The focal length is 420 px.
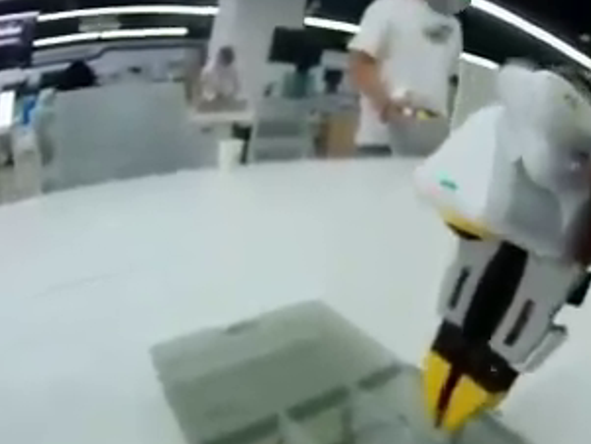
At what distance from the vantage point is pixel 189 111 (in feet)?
4.30

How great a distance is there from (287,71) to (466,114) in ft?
10.56

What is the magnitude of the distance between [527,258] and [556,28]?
199.78 inches

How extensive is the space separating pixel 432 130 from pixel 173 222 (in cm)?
121.1

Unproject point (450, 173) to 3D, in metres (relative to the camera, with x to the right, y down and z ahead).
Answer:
(0.062, -0.021, 0.161)

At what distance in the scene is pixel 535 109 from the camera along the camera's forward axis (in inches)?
5.18

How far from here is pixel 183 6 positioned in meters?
4.52

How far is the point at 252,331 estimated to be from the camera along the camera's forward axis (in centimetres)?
34.9

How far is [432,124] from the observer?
1.60m

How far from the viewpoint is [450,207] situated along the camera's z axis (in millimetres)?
161

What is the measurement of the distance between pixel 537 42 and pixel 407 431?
509.3 cm

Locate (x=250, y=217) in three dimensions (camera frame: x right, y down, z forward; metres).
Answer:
(-0.083, -0.010, 0.761)

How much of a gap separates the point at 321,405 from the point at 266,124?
9.957ft

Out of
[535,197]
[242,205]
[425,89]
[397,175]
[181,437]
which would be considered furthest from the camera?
[425,89]

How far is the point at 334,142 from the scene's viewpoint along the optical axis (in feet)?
12.92

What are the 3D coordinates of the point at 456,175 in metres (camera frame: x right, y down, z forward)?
(0.063, -0.020, 0.158)

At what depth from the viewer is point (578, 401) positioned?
0.28 m

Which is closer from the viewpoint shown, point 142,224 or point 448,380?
point 448,380

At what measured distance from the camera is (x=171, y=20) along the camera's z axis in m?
4.58

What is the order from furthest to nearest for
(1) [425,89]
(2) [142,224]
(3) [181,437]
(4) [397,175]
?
(1) [425,89] → (4) [397,175] → (2) [142,224] → (3) [181,437]

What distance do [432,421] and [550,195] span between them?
6.18 inches

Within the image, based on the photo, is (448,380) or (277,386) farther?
(277,386)
